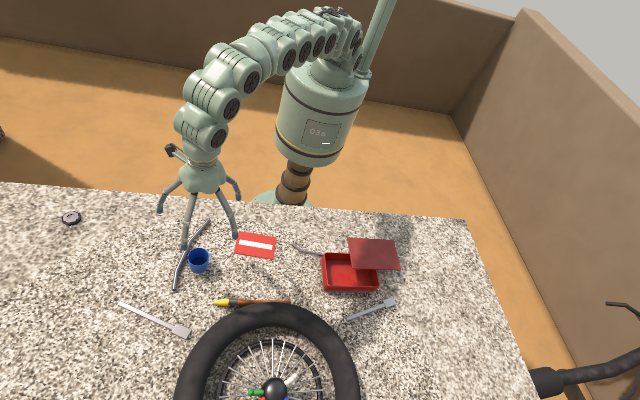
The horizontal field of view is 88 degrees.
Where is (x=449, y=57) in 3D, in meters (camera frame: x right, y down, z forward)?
(1.164, -1.281, 2.970)

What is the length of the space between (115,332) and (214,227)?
397 millimetres

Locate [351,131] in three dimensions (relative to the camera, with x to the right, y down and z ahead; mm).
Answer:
(278, -605, 2916)

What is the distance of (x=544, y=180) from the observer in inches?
93.76

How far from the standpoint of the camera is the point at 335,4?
252.5 cm

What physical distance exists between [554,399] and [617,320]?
57.5 centimetres

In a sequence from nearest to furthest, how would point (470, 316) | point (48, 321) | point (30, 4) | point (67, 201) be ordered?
point (48, 321) < point (67, 201) < point (470, 316) < point (30, 4)

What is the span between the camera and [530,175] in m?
2.497

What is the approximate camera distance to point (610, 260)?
192.9 centimetres

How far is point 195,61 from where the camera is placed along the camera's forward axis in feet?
9.144

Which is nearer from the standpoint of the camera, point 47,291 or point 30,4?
point 47,291

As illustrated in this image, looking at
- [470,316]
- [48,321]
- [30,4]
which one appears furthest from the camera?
[30,4]

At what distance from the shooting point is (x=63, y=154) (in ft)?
6.674

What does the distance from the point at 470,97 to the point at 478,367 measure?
2826 mm

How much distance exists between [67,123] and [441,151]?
2946 mm

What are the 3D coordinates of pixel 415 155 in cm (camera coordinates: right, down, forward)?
(85.2, -39.7, 294.8)

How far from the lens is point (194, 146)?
1.989 feet

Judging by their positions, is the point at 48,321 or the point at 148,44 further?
the point at 148,44

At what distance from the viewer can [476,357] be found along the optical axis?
107.0 cm

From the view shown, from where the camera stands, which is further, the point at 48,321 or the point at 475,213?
the point at 475,213

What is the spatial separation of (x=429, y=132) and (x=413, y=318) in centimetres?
249.5

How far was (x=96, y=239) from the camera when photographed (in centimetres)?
98.2

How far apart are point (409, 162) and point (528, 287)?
1.292m
